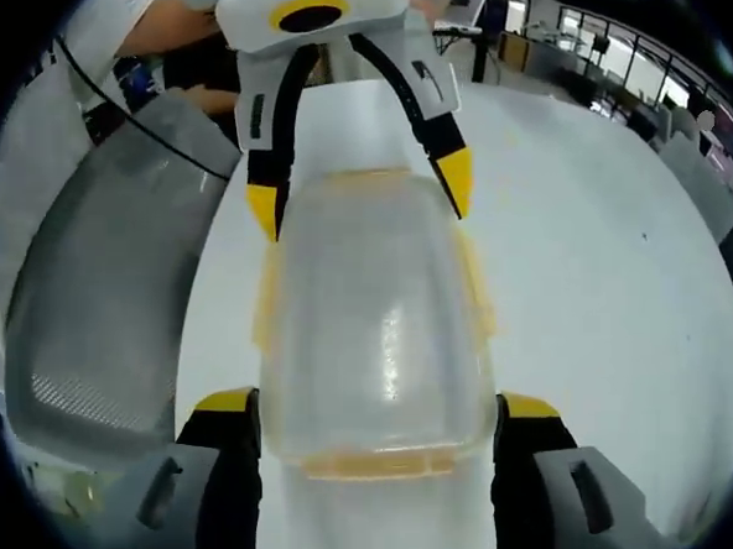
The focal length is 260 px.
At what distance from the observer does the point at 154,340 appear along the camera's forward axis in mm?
202

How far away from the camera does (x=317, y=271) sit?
18.4 cm

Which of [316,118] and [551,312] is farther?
[316,118]

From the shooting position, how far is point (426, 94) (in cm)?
11.0

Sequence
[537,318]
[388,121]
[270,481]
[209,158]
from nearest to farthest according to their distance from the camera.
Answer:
1. [270,481]
2. [537,318]
3. [209,158]
4. [388,121]

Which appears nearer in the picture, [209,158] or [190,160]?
[190,160]

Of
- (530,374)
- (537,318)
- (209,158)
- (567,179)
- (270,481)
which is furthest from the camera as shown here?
(209,158)

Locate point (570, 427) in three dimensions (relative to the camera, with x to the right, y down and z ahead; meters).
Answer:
(0.159, 0.119, 0.132)

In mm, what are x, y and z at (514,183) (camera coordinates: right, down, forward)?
(177, -111, 267)

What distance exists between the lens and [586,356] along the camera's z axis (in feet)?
0.52

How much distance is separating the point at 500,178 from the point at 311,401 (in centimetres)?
30.3

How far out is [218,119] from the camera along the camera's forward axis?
663 millimetres

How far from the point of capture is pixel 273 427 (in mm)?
125

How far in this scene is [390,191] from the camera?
0.670 ft

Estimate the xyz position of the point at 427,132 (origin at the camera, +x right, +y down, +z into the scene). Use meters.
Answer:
(0.032, -0.075, 0.122)

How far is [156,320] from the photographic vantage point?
0.21m

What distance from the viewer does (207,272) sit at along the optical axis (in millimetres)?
236

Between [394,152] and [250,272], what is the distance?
22.2 cm

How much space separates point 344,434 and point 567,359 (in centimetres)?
18.3

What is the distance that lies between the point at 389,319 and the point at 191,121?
382mm

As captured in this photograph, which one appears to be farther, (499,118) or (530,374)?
(499,118)

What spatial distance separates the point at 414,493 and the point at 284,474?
9.1 cm

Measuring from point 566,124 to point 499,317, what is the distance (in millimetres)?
538
